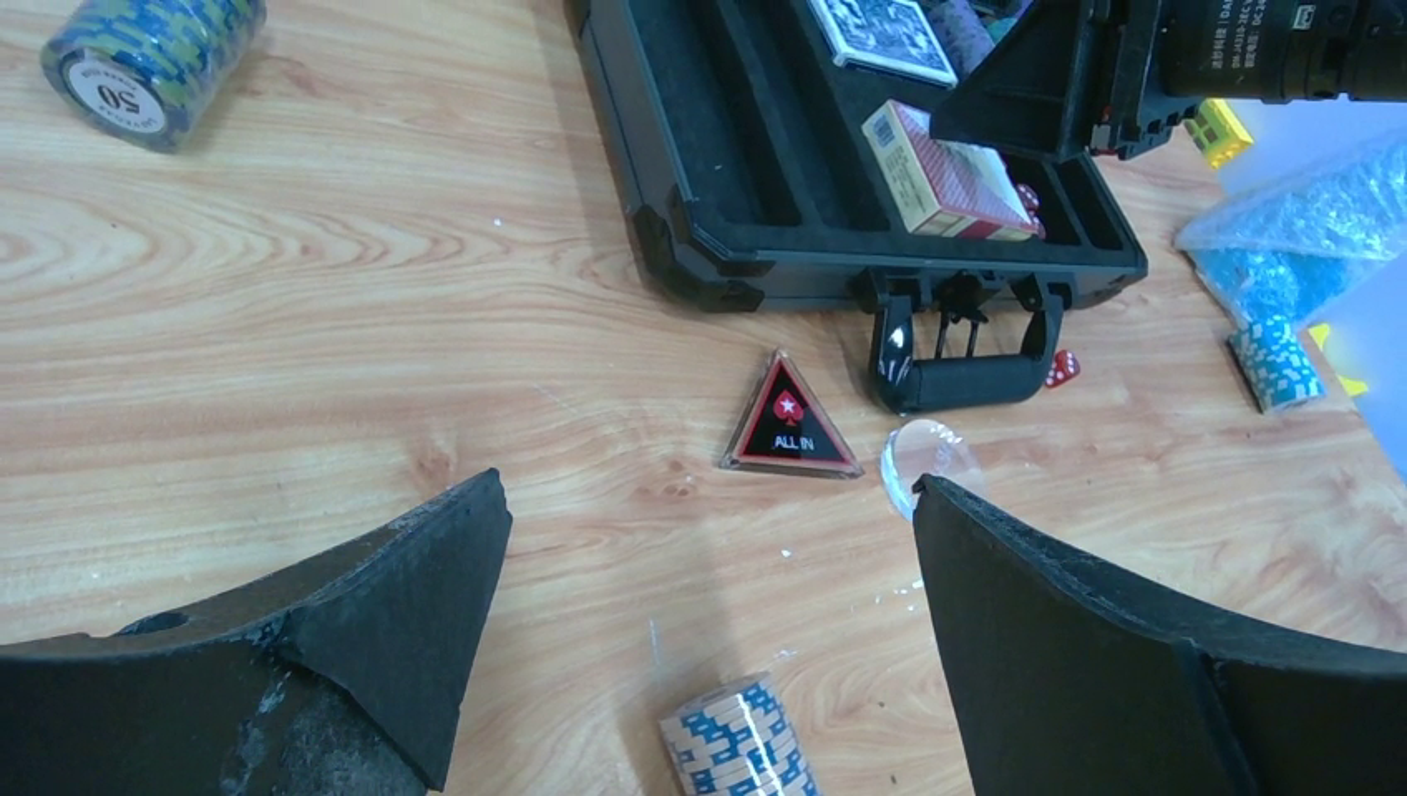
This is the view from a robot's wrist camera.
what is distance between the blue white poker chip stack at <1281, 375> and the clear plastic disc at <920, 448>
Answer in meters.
0.372
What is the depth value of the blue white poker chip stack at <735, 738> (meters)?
0.216
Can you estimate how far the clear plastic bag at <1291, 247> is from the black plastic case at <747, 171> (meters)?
0.478
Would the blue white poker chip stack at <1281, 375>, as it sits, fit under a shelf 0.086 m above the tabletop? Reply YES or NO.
YES.
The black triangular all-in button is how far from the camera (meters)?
0.315
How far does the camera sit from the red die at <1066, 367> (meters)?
0.421
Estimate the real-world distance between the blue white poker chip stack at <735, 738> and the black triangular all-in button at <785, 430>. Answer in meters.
0.136
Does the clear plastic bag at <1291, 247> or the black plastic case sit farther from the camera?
clear plastic bag
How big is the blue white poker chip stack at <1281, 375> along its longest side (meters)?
0.071
